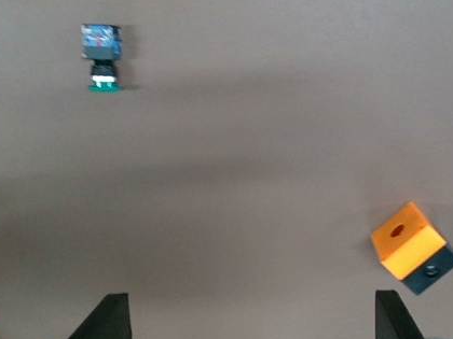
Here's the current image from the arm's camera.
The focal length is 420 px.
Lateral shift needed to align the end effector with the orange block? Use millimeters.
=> right by 162 mm
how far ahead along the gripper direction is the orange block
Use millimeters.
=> around 319 mm
